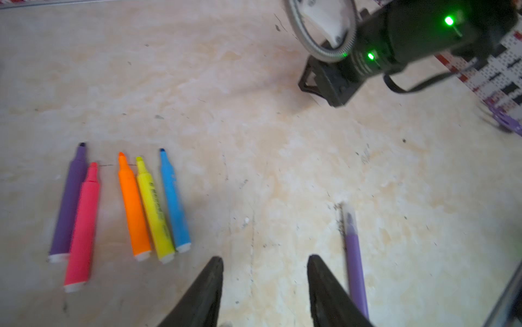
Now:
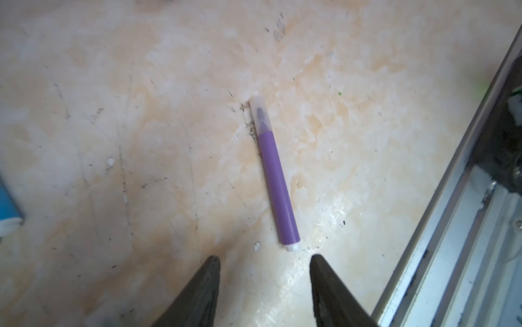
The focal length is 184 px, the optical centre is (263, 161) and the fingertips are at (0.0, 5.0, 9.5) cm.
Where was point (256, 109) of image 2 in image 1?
[347, 214]
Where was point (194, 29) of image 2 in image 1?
[309, 140]
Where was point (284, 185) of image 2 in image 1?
[363, 282]
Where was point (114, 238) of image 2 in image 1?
[240, 279]
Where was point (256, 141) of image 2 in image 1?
[342, 237]
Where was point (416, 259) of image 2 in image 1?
out of view
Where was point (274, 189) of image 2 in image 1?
[355, 282]
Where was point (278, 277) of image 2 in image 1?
out of view
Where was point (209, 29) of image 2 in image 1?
[319, 142]
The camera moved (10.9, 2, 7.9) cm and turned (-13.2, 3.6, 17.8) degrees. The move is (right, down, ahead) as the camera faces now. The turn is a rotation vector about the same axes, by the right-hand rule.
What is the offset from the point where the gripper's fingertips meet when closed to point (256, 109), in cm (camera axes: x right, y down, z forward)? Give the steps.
In image 1: (347, 214)
Lens distortion: small
Corrected for the turn = (347, 214) rotated by (13.2, -3.6, -17.8) degrees = (337, 145)
Shift in x = 337 − 256 = 81 px
Pixels from centre = 337 − 263 = 74 px
Depth = (focal length × move right − pixels from centre × move ahead) ÷ shift = (184 × 10.9 − 74 × 7.9) ÷ 81 = (2005.6 − 584.6) ÷ 81 = 1421 ÷ 81 = 17.5 cm
Right of the camera ≈ -0.7 cm
Down from the camera ≈ -4.6 cm
Offset = (right, down, depth) − fingertips = (-0.7, -4.6, 17.5) − (0.0, 5.0, 9.5) = (-0.7, -9.6, 8.0) cm
Between the fingers? no
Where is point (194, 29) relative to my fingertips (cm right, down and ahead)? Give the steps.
In image 1: (309, 140)
Lens distortion: small
Corrected for the turn = (309, 140) rotated by (13.2, -3.6, -17.8) degrees = (284, 84)
Shift in x = 284 − 194 = 90 px
Pixels from centre = 284 − 263 = 21 px
Depth = (focal length × move right − pixels from centre × move ahead) ÷ shift = (184 × 10.9 − 21 × 7.9) ÷ 90 = (2005.6 − 165.9) ÷ 90 = 1839.7 ÷ 90 = 20.4 cm
Right of the camera ≈ -7.7 cm
Down from the camera ≈ -13.8 cm
Offset = (right, down, depth) − fingertips = (-7.7, -13.8, 20.4) − (0.0, 5.0, 9.5) = (-7.7, -18.8, 10.9) cm
Between the fingers? no
